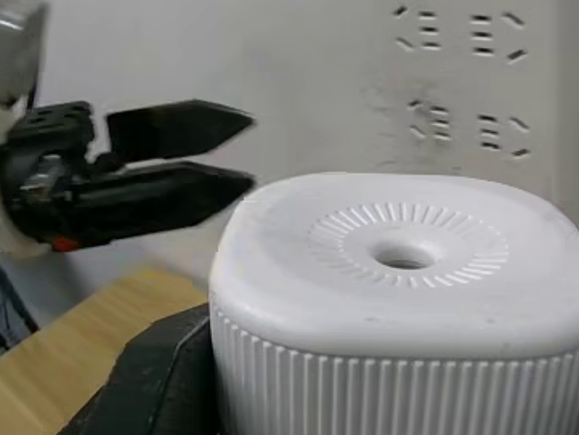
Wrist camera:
How far does the spot at pixel column 459, row 74 lie from the point of view of this shot in millimeters?
259
What's the camera depth reading for the spot at pixel column 29, row 76 in millimeters?
285
Give the 3D distance separating the spot at pixel column 459, row 74 and the spot at pixel column 36, row 363. Give it in millimeters.
521
distance from camera to the spot at pixel column 523, row 378 in millimeters?
69
What's the straight distance from the spot at pixel column 387, row 297 over to the spot at pixel column 29, row 76 in millimeters?
254
